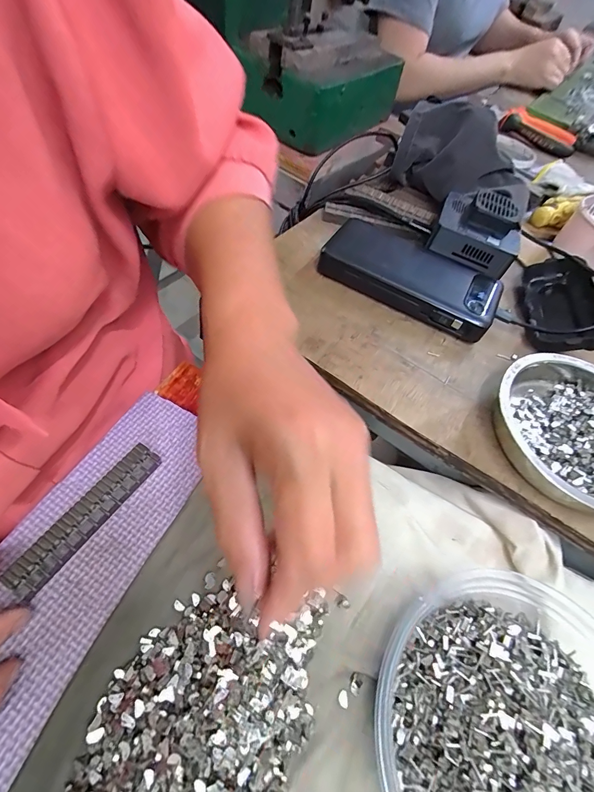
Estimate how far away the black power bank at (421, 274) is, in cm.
33.3
